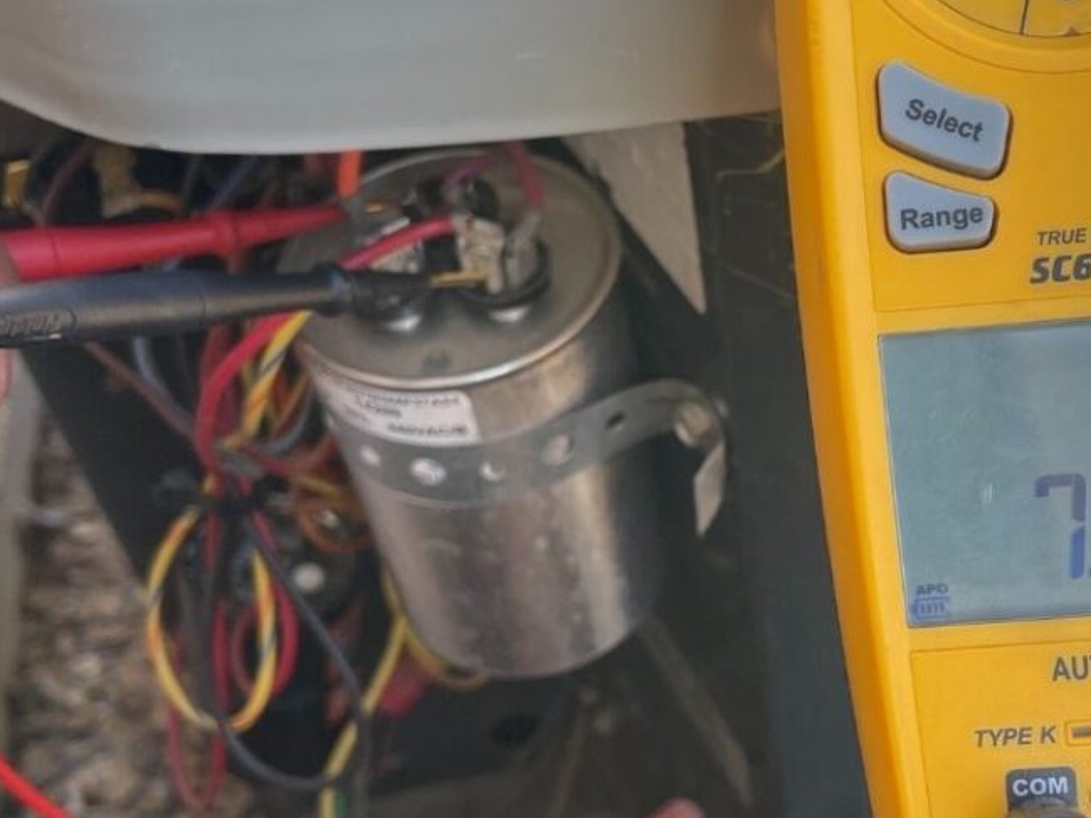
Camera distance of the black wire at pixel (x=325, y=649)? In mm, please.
583 millimetres
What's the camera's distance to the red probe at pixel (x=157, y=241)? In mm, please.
422 millimetres
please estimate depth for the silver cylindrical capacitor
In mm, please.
443 millimetres
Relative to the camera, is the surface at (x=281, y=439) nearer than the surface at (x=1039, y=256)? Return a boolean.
false
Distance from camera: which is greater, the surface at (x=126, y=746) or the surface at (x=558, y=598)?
the surface at (x=126, y=746)
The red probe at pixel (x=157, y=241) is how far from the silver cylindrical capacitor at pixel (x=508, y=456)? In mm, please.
71 millimetres
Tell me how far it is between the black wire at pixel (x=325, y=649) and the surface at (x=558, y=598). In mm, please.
123 millimetres
